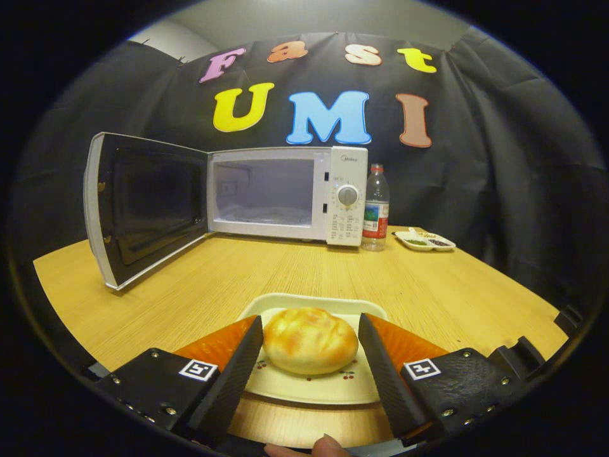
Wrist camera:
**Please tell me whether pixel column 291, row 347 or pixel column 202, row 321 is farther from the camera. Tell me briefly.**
Farther: pixel column 202, row 321

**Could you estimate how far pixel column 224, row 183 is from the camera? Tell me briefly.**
I'd estimate 53.1cm.

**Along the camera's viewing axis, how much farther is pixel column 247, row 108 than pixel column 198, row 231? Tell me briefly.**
Roughly 24.8cm farther from the camera.

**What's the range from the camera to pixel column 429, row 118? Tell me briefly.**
Looks like 63.2cm.

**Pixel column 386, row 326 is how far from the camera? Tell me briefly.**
The camera is 12.0cm from pixel column 386, row 326.

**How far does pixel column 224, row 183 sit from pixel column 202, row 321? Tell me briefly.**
About 43.9cm.

